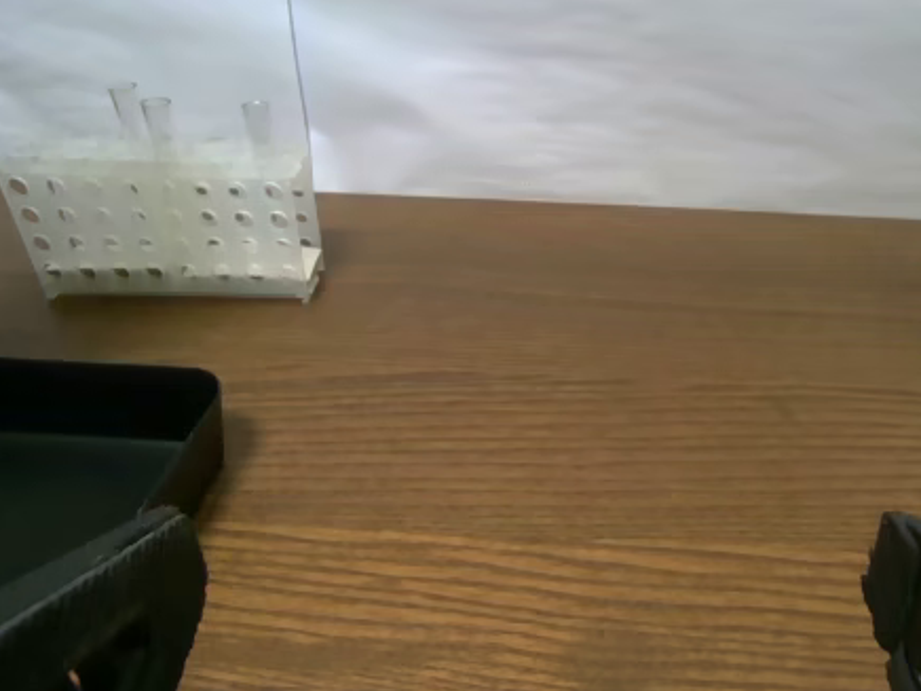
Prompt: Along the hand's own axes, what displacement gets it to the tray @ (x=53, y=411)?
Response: left 245 mm, down 121 mm and forward 209 mm

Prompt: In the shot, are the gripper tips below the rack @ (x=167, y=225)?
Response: yes

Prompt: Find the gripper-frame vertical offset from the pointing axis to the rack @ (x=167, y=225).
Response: down 69 mm

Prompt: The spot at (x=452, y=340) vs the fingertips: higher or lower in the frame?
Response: higher

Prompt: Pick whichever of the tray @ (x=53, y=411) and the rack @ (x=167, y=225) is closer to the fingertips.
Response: the tray

